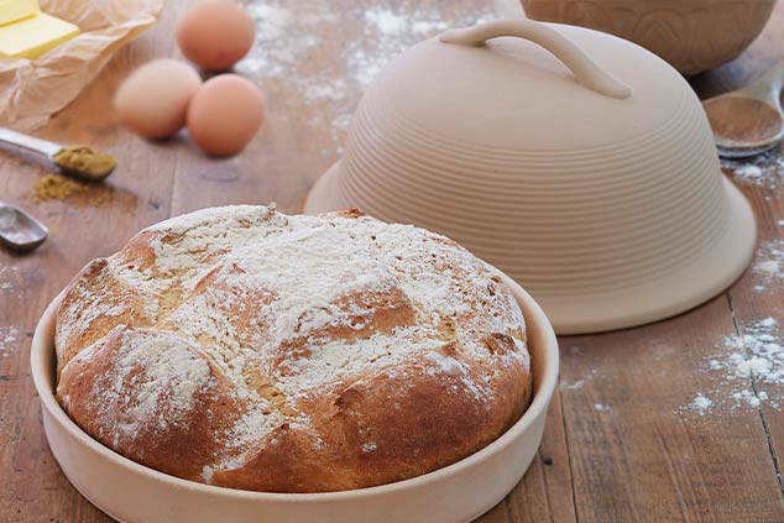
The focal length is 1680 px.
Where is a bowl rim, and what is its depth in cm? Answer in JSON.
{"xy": [408, 484], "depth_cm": 78.4}
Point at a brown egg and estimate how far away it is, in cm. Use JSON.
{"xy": [156, 98], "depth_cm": 125.3}
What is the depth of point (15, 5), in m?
1.37
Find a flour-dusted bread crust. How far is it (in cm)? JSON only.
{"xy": [289, 351], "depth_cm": 81.5}
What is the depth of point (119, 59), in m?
1.38
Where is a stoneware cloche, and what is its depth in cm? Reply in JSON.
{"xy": [550, 168], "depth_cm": 104.8}
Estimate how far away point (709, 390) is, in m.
1.00
